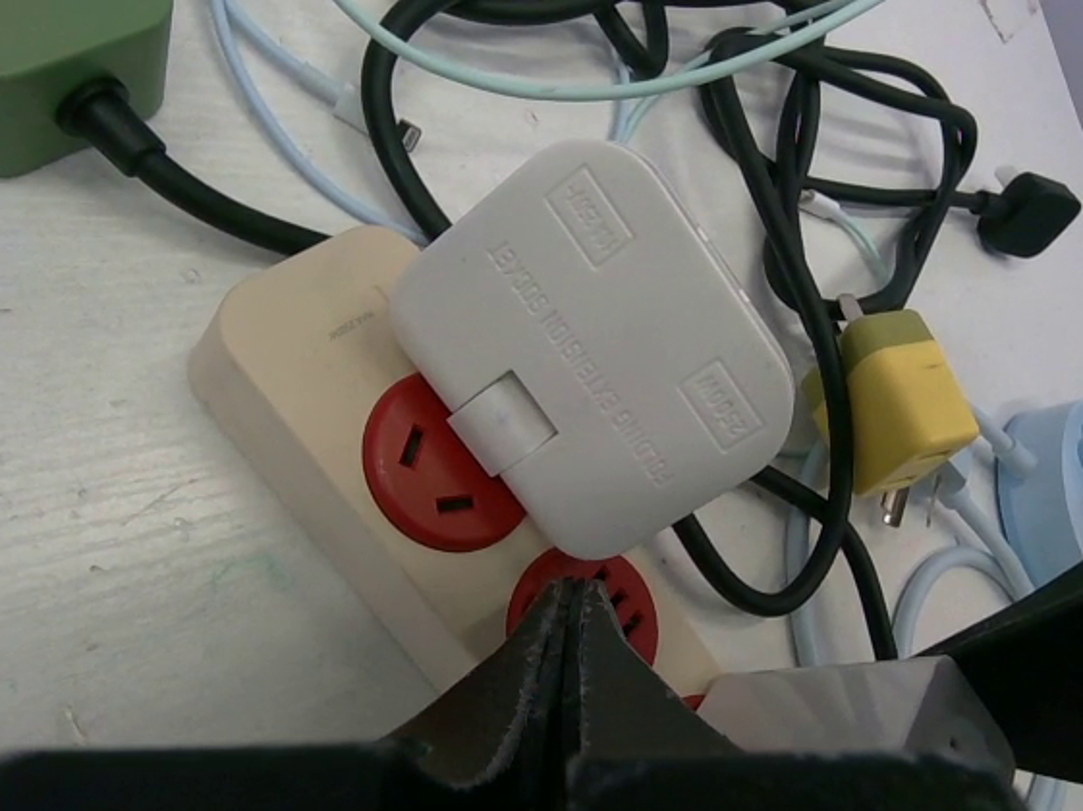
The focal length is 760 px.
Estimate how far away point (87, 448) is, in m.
0.14
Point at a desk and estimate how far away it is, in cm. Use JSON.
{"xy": [103, 503], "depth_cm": 13.6}
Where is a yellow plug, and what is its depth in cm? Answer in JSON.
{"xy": [885, 396], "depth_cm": 21.6}
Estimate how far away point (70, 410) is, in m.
0.14
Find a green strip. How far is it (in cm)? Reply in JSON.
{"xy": [64, 58], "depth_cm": 12.4}
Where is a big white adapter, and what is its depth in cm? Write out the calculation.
Location: (595, 338)
Edge pixels: (486, 196), (700, 506)
Apparent size = √((700 - 486)² + (506 - 196)²) = 377 px
Physical size ≈ 6.4 cm
Distance from the camera = focal length · physical size / apparent size = 760 · 6.4 / 377 = 12.9 cm
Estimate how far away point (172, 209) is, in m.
0.15
